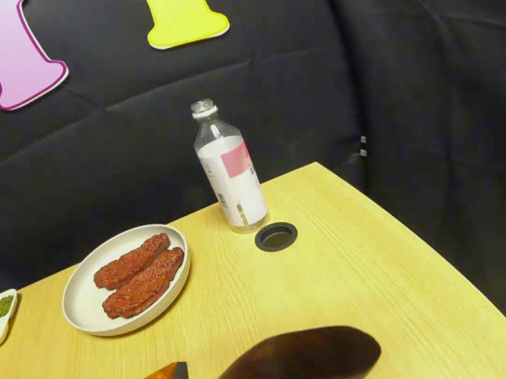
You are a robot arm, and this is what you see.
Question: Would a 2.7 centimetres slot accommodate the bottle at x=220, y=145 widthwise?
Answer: No.

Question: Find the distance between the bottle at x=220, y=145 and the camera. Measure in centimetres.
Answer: The bottle at x=220, y=145 sits about 35.4 centimetres away.

